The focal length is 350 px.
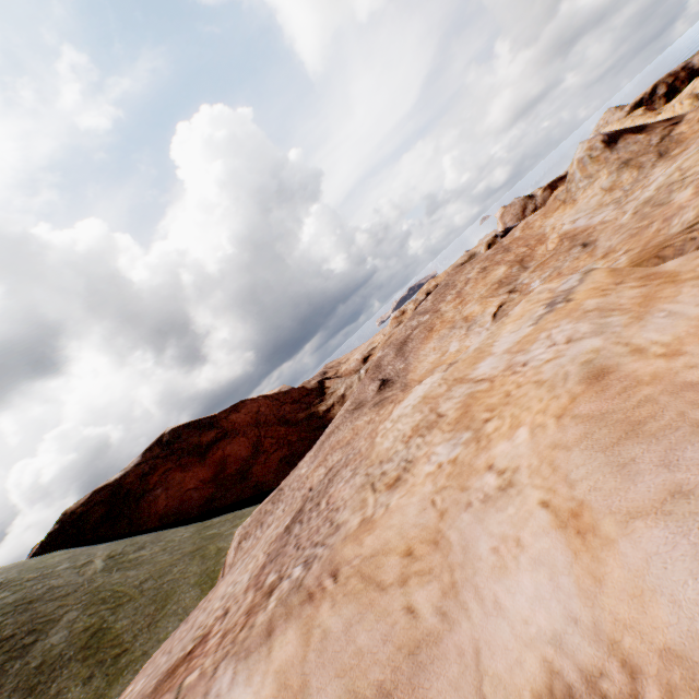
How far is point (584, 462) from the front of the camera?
3598mm

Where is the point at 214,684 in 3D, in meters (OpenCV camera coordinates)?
(-1.72, 4.26, 4.45)

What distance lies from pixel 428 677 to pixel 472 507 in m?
1.76

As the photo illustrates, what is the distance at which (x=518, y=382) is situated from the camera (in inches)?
235

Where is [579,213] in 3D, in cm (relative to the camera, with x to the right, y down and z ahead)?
(1190, -704, 1809)

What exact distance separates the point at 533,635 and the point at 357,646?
1889 mm

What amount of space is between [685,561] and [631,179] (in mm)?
20558

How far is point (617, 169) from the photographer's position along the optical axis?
17.8m

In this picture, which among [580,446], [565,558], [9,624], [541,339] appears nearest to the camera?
[565,558]

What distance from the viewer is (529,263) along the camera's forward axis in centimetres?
1773

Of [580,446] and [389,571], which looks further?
[389,571]

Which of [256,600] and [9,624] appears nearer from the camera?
[256,600]

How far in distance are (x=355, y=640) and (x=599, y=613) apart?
247cm

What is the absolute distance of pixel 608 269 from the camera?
673 centimetres

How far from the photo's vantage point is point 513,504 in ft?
12.6

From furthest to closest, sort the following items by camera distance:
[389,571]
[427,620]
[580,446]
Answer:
[389,571] → [580,446] → [427,620]

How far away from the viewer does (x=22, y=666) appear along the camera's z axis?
33.5 feet

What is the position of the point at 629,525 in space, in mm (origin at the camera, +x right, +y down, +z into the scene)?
(2264, 1425, 2824)

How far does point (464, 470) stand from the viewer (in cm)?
504

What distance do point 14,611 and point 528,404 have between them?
18794mm

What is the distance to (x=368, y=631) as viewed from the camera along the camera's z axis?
379 cm

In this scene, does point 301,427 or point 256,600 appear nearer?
point 256,600

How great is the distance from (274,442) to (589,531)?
25.7 m
